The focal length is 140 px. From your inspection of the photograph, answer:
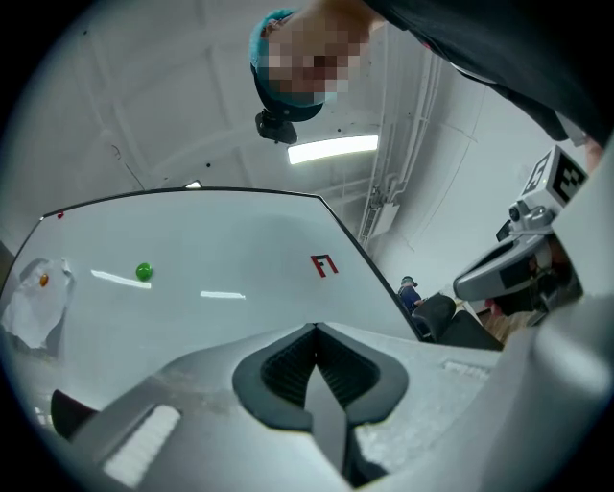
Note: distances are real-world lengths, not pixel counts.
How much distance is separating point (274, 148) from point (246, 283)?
2.309m

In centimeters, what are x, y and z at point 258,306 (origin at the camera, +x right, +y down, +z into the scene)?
(-7.8, 8.9, 20.5)

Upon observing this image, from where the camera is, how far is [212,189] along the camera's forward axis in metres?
0.374

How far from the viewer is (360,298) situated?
0.910 feet

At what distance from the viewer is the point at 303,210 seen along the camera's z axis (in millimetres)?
443

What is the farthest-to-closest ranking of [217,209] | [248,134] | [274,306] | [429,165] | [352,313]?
[429,165] > [248,134] > [217,209] > [352,313] > [274,306]

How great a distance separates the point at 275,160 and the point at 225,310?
237.8cm

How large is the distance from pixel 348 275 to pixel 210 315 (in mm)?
269

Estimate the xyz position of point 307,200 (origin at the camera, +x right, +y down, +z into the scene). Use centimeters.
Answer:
(-0.9, -17.0, 50.6)

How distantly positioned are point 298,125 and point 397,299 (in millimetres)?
2416

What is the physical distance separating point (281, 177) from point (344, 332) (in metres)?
2.529

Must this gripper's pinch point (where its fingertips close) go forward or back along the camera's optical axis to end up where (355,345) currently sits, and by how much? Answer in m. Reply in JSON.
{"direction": "back", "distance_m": 0.039}

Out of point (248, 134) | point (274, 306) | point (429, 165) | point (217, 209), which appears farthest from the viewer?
point (429, 165)

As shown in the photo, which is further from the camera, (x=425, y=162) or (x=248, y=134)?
(x=425, y=162)

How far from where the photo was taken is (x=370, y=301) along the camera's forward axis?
280mm

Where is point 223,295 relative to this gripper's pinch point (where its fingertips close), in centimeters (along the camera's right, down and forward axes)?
(-14.0, 2.0, 8.6)

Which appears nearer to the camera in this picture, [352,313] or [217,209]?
[352,313]

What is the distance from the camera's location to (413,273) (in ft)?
10.432

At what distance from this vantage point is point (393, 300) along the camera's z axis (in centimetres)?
30.1

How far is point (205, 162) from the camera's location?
1674 mm

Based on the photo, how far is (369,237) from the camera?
3.395 meters

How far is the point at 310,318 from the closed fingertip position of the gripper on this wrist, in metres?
0.123

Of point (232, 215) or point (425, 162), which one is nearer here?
point (232, 215)

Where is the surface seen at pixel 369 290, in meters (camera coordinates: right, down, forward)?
(0.132, 0.095, 0.300)

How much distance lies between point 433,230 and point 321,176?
2476 millimetres

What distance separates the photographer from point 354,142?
145.6 cm

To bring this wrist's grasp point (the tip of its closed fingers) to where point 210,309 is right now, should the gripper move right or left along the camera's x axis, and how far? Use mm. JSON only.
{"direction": "left", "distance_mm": 150}
